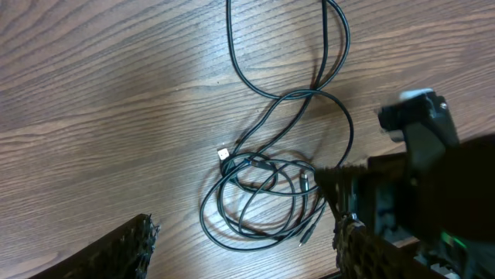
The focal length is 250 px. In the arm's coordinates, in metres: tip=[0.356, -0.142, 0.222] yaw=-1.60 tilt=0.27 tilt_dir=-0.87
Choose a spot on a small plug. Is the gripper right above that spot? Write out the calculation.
Small plug: at (305, 239)
Spot straight below the gripper: (209, 117)
Offset right in the image ~ 0.145 m
Offset up in the image ~ -0.201 m
Image right, in the arm's axes = (cos(yaw), sin(yaw)) = (cos(-1.60), sin(-1.60)) = (-0.029, -1.000)
Image up, in the arm's axes = (-sin(yaw), cos(yaw)) = (1.000, -0.029)
Move = offset right * image right + offset up * image up = 0.145 * (-0.029, -1.000) + (-0.201) * (1.000, -0.029) = (-0.205, -0.139) m
Goal = tip + move = (0.356, -0.142) + (-0.205, -0.139) = (0.151, -0.281) m
Distance to move = sqrt((-0.205)**2 + (-0.139)**2) = 0.248 m
Lined up (within 0.02 m)? 0.248 >= 0.02, so no
